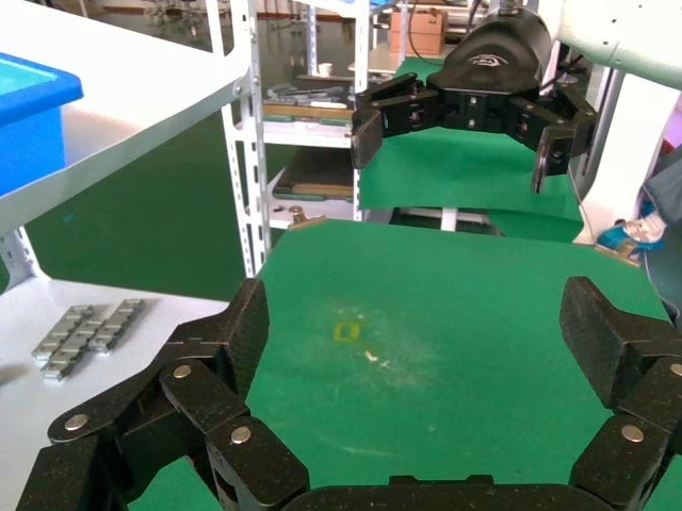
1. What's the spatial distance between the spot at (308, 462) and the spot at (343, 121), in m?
1.282 meters
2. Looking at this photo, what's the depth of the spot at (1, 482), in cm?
52.9 centimeters
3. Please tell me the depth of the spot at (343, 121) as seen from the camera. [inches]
61.0 inches
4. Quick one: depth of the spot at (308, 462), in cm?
44.0 centimeters
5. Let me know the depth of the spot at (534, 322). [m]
0.606 meters
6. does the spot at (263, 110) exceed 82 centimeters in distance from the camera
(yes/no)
yes
